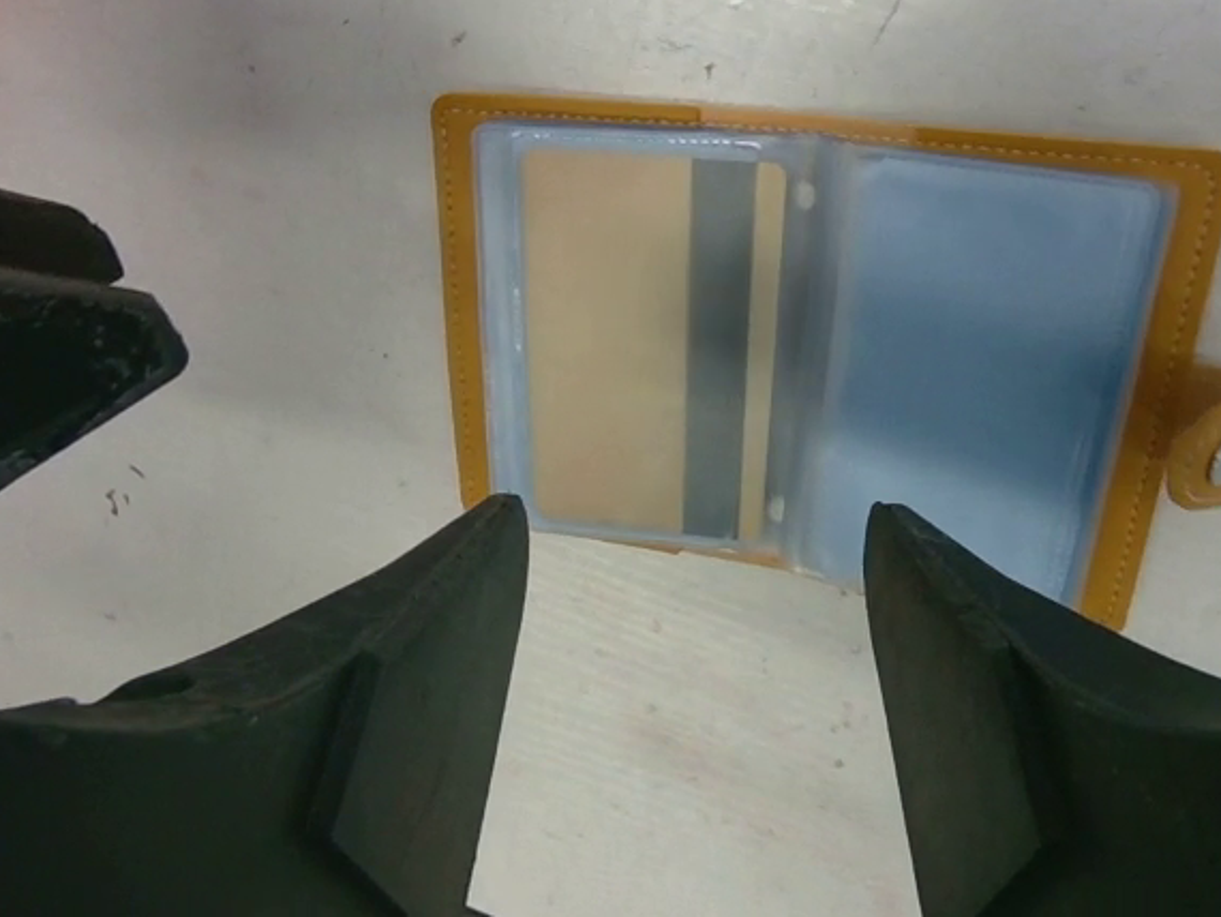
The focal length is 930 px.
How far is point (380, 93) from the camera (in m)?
0.205
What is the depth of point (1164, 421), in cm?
19.0
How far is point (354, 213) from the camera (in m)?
0.217
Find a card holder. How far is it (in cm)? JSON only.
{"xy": [802, 318], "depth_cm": 19.8}
